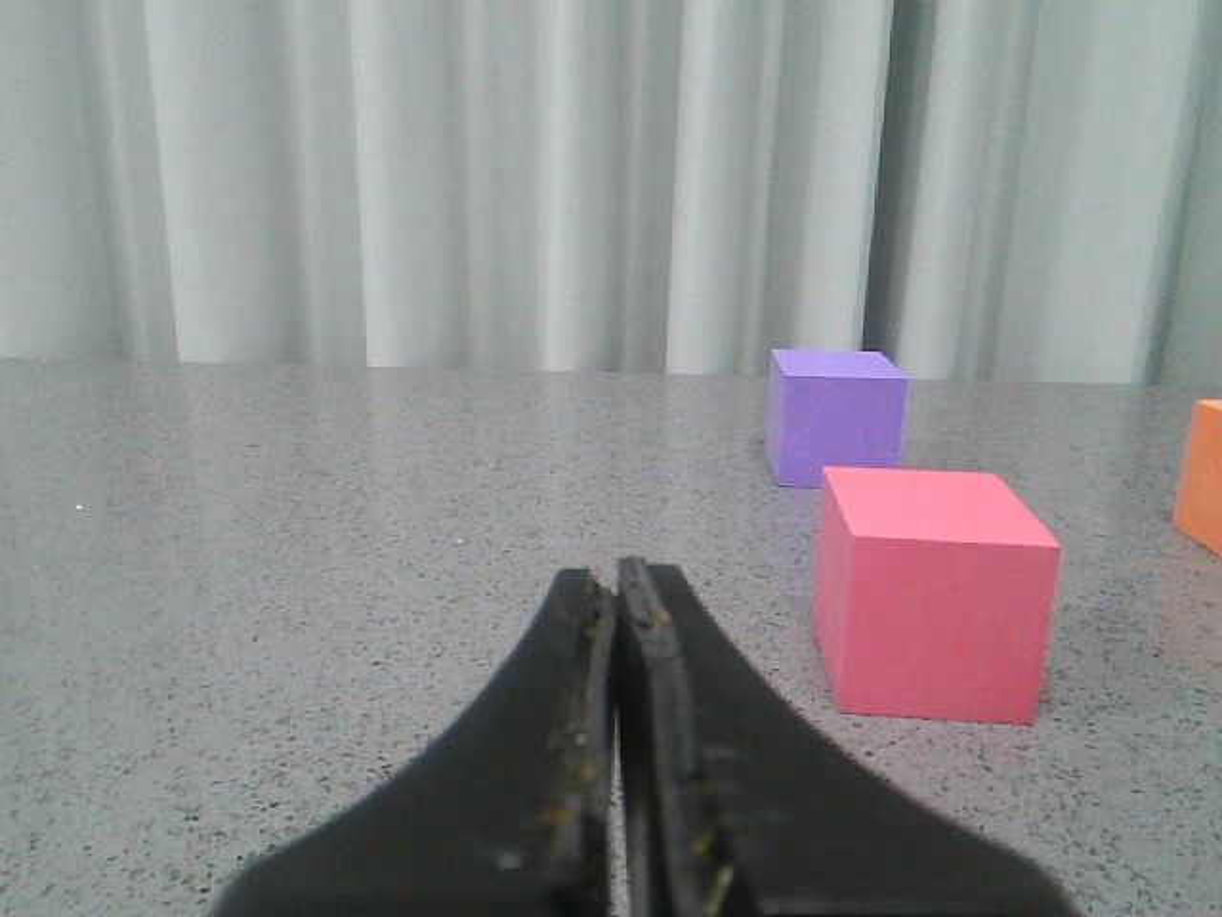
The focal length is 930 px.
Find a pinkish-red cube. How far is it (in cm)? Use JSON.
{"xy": [936, 564], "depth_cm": 27.7}
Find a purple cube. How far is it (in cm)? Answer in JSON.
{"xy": [837, 402], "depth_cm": 47.0}
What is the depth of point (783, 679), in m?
0.311
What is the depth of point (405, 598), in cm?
36.0
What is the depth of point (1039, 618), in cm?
27.9
